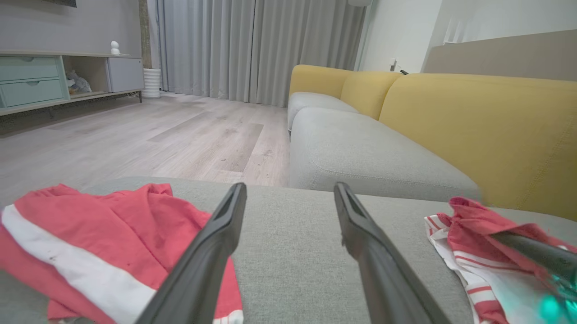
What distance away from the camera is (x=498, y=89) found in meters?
0.71

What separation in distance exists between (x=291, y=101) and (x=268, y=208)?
2.07 m

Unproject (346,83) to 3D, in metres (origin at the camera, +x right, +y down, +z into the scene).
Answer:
(0.661, -0.994, 2.477)

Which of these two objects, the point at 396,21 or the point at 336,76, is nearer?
the point at 396,21

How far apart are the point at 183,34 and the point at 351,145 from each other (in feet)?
11.46

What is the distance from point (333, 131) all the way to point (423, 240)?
26.06 inches

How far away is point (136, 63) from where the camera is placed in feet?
7.46

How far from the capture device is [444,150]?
2.923ft

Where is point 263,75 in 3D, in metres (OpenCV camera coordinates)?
(-0.381, -1.478, 3.375)

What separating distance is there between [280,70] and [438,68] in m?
2.36

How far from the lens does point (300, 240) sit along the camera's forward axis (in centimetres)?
27.1

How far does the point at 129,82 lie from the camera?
7.292ft

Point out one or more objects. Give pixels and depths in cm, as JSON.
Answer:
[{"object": "garment", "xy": [478, 229], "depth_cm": 23.7}]

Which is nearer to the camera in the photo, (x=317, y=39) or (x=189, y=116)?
(x=189, y=116)

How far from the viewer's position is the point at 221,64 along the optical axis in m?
3.30

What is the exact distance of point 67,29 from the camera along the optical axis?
5.892 ft

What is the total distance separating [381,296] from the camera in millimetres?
60
